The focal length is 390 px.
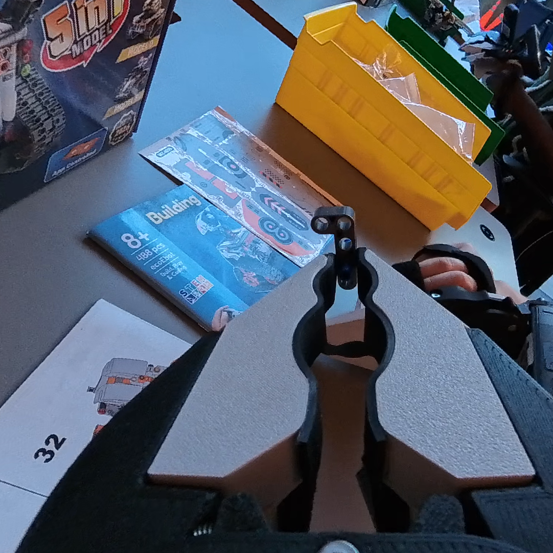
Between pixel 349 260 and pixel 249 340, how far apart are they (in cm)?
5.6

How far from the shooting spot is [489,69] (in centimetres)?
88.0

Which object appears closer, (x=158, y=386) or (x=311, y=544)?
(x=311, y=544)

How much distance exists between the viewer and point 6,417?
20.7cm

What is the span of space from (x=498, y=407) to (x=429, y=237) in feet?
1.541

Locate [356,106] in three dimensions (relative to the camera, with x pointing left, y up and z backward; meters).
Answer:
(-0.097, 0.196, -0.455)

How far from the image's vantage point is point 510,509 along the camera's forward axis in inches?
2.06

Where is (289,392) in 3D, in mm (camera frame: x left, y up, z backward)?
(-4, -23, -79)

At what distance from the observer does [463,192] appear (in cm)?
45.5

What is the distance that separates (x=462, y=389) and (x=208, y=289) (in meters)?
0.234

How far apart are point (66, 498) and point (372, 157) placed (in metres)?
0.483

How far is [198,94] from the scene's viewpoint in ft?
1.437

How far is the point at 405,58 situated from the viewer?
56.1 cm

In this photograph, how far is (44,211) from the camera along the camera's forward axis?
0.281 m

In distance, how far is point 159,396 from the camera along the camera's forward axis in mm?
84

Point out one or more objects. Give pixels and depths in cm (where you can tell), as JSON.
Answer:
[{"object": "green bin", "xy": [434, 55]}, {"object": "clear plastic bag", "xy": [419, 106]}, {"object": "yellow bin", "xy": [363, 147], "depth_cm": 48.3}, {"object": "blue booklet", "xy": [195, 253], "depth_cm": 30.7}]
